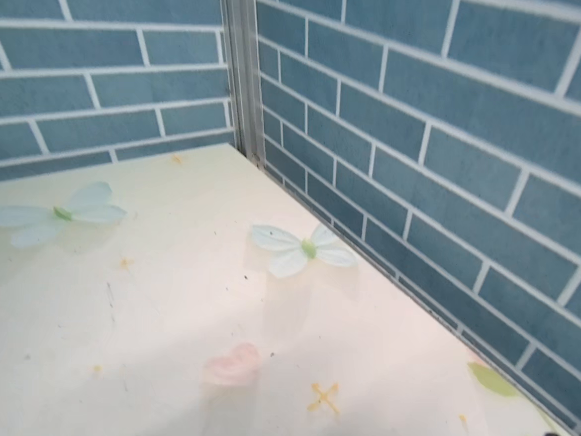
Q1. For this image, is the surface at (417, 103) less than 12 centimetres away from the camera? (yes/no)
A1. no

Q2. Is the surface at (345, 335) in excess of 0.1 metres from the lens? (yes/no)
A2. yes

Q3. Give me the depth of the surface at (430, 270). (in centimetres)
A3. 32.7

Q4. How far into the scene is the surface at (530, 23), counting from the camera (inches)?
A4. 7.7

